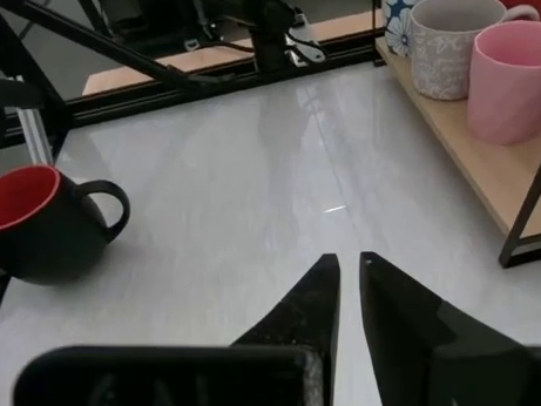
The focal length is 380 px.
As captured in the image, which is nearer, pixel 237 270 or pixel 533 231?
pixel 533 231

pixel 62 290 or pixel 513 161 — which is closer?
pixel 513 161

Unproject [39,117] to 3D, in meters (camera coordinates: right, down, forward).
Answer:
(-0.333, -0.124, 0.585)

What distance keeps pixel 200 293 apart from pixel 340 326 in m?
0.145

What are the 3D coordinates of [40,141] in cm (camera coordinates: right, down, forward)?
(-33.1, -8.9, 58.3)

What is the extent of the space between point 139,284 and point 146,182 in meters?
0.158

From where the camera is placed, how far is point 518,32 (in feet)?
1.149

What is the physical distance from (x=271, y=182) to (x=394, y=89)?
9.61 inches

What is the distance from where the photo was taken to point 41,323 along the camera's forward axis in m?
0.407

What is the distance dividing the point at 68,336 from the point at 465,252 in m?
0.398

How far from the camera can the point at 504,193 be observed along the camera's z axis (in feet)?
1.108

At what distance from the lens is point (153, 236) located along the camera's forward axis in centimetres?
45.5

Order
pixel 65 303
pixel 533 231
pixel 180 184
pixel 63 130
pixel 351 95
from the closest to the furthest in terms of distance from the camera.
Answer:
1. pixel 533 231
2. pixel 65 303
3. pixel 180 184
4. pixel 351 95
5. pixel 63 130

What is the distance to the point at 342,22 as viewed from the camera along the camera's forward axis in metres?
0.697

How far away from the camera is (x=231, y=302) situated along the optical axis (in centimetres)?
37.6

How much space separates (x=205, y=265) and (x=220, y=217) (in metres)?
0.065

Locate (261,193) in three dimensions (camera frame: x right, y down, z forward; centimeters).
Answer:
(-1.0, -1.2, 46.5)

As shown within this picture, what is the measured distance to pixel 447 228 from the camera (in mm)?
378

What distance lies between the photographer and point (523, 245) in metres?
0.311

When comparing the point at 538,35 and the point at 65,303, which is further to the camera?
the point at 65,303

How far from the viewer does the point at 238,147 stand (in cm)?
53.1

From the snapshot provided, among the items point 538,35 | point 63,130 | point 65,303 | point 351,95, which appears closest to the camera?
point 538,35

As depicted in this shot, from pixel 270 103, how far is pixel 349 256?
0.300 metres
